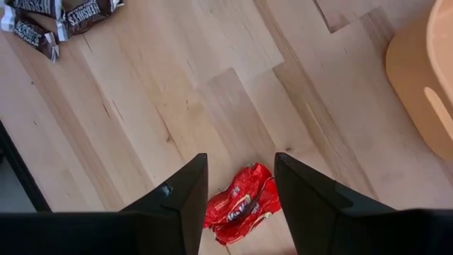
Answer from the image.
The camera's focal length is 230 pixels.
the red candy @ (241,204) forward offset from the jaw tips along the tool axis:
0.078 m
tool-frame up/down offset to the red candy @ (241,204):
0.086 m down
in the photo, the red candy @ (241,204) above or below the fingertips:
below
